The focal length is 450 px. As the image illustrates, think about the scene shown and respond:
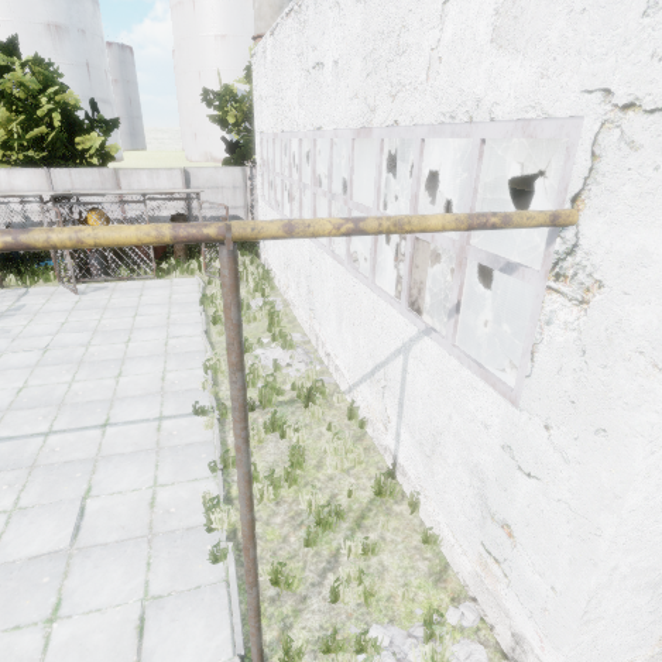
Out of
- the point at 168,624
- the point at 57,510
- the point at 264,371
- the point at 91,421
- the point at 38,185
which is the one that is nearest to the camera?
the point at 168,624

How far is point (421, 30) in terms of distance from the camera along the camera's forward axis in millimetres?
5441

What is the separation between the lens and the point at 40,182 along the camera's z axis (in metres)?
19.9

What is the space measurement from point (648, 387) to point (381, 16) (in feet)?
19.5

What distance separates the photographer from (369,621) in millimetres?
5094

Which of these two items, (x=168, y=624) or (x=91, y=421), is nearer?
(x=168, y=624)

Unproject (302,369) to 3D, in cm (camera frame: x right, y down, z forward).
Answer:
(-69, 93, 1078)

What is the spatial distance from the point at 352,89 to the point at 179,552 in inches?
300

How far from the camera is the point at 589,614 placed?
3.79m

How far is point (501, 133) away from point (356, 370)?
5340 millimetres

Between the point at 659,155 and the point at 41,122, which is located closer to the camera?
the point at 659,155

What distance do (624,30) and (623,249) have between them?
1383 millimetres

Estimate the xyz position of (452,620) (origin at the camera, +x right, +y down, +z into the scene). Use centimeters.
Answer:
(137, 330, 509)

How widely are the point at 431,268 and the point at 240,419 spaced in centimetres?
361

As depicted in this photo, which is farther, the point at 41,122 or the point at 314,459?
the point at 41,122

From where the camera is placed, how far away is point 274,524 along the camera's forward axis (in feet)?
20.9

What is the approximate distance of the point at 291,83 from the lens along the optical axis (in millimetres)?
11790

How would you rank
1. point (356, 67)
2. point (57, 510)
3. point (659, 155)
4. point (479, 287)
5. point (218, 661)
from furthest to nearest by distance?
point (479, 287) > point (356, 67) > point (57, 510) > point (218, 661) > point (659, 155)

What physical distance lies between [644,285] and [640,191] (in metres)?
0.61

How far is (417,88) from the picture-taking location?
18.5ft

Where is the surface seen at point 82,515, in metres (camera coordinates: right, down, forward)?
(-3.64, 2.71, 6.38)

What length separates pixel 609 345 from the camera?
332 cm

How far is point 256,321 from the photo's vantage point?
44.5 ft
